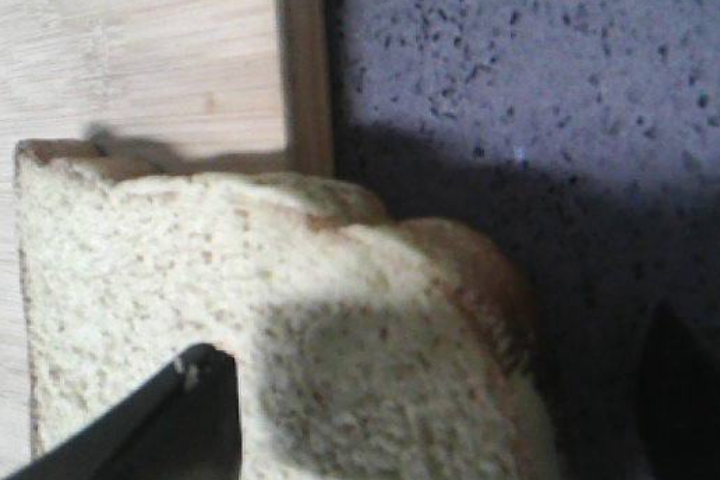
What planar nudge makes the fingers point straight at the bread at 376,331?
0.011 m to the left, then 0.006 m up

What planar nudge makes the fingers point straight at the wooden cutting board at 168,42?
0.064 m to the left, then 0.048 m up

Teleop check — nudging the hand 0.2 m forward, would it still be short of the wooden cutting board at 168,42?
no

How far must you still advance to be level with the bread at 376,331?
about 0.008 m

